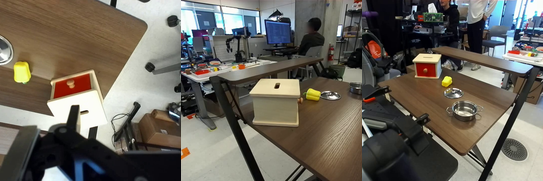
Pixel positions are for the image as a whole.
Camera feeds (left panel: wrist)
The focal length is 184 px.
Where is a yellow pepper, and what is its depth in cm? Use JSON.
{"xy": [21, 71], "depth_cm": 53.3}
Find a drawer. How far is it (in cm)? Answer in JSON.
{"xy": [83, 84], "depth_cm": 55.3}
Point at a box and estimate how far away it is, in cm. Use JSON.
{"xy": [91, 104], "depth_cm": 55.2}
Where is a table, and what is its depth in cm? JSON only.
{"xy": [79, 37], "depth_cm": 52.3}
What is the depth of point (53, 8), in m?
0.469
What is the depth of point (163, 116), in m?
1.931
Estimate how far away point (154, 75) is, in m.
1.609
